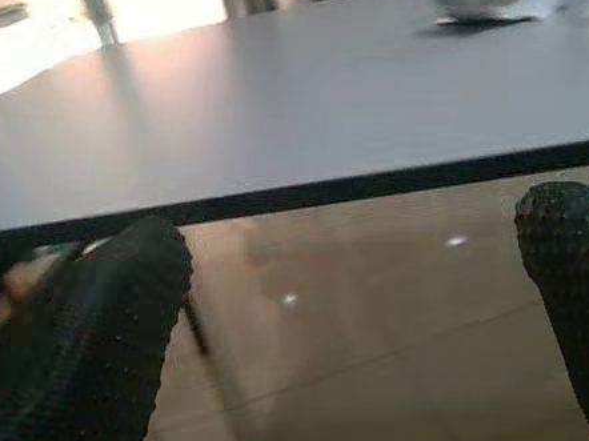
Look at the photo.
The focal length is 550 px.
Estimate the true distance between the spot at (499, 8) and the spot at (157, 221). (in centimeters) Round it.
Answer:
approx. 46 cm
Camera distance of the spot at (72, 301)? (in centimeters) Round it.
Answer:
approx. 7 cm
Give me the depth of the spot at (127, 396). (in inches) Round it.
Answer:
approx. 3 in
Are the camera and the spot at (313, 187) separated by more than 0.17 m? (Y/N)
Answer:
Y
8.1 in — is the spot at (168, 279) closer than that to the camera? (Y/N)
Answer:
Y
